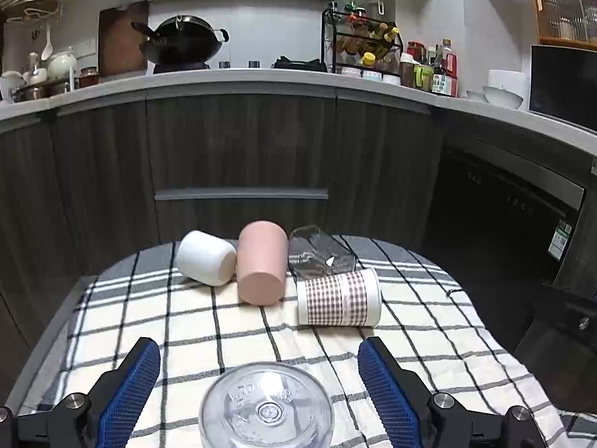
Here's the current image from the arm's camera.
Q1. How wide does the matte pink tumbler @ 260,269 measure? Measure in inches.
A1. Around 2.6 in, I'd say.

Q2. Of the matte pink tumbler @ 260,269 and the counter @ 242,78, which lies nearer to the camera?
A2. The matte pink tumbler is nearer the lens.

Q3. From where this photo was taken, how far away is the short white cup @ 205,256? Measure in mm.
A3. Somewhere near 389 mm.

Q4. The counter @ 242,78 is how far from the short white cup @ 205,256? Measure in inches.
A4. Roughly 25.4 in.

